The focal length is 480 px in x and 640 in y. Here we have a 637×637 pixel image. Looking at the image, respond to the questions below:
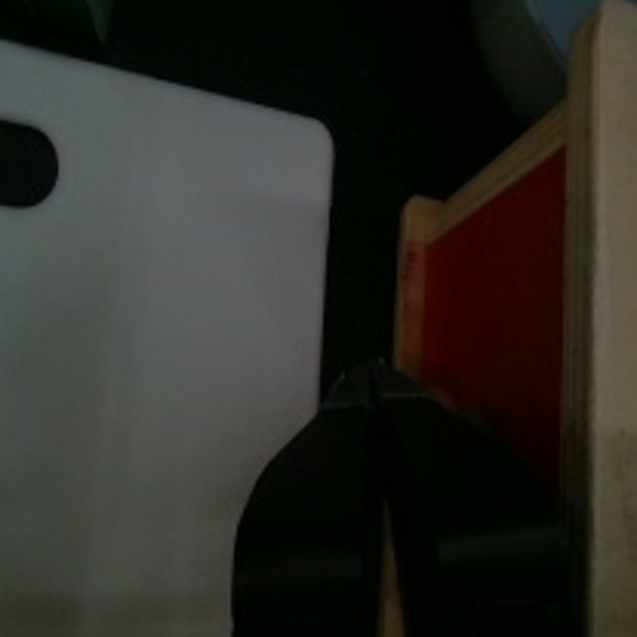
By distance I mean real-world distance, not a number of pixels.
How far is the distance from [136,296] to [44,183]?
0.140 ft

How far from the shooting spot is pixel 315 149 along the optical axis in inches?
7.92

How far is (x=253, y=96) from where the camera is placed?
0.197m

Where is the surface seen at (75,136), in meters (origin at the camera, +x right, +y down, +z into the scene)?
(-0.087, -0.049, 0.178)

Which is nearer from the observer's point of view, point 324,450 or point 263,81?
point 324,450

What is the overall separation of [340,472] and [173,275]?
116mm

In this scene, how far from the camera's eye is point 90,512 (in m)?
0.167

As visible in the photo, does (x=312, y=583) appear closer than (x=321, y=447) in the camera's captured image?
Yes

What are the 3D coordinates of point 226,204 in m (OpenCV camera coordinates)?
(-0.036, -0.033, 0.190)

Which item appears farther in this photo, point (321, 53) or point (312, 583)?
point (321, 53)

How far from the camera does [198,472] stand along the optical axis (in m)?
0.177

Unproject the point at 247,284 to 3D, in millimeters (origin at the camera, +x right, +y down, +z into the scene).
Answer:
(-27, -10, 189)

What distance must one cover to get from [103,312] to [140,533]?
6.0 centimetres

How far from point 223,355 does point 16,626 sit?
0.302ft

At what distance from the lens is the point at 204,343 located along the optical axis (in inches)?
7.17

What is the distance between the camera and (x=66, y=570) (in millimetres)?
163

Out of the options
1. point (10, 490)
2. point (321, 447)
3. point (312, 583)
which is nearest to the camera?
point (312, 583)

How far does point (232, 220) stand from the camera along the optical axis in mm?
190

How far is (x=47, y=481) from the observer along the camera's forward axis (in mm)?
164

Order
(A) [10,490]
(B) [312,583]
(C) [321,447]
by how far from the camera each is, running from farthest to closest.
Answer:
(A) [10,490]
(C) [321,447]
(B) [312,583]

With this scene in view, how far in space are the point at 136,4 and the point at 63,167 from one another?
5.6cm

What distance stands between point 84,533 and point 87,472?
1.5cm

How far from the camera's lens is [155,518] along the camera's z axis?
0.171m
